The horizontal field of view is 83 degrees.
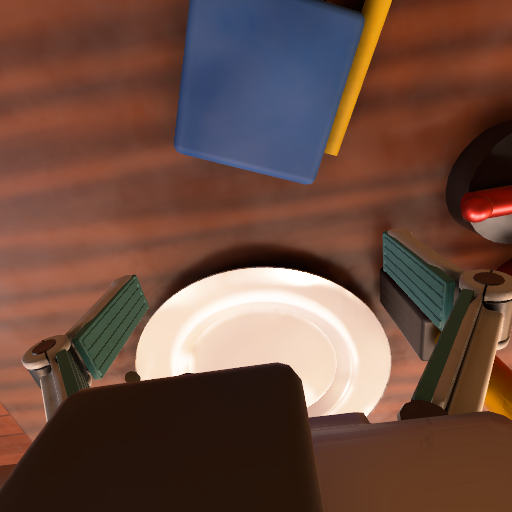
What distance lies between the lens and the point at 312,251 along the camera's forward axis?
259 mm

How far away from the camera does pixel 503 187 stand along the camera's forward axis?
0.19 m

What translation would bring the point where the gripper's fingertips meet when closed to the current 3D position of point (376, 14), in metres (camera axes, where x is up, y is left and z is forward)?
(0.155, -0.071, 0.002)

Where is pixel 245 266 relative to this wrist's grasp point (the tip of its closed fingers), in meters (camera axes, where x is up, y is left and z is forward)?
(-0.001, 0.011, 0.092)

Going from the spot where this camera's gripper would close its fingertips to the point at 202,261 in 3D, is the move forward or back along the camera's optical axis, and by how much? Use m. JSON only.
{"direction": "forward", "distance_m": 0.090}

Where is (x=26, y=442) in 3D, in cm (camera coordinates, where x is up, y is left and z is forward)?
(-102.4, 126.0, 158.6)

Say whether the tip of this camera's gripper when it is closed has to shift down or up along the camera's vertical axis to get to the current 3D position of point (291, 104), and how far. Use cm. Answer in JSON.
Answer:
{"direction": "up", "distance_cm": 10.3}

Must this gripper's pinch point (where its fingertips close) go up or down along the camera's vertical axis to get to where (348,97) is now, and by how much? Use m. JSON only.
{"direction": "up", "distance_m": 0.115}

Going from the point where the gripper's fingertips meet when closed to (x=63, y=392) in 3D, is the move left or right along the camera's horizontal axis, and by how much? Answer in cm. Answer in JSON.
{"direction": "left", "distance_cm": 6.4}

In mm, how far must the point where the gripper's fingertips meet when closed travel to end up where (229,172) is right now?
97

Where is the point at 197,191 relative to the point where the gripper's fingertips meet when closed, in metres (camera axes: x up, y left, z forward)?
(0.062, 0.049, 0.064)

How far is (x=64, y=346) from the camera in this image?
4.66 inches

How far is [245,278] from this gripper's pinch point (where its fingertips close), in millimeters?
79

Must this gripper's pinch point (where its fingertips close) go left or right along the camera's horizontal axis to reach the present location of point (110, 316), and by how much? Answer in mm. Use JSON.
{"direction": "left", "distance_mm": 73}

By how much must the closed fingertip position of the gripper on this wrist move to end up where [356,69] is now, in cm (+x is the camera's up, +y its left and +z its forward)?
(13.0, -6.4, 1.4)

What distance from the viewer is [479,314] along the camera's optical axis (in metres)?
0.10

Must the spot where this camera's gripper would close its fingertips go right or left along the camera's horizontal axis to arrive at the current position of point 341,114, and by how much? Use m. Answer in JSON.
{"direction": "right", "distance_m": 0.057}

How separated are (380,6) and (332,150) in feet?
0.27
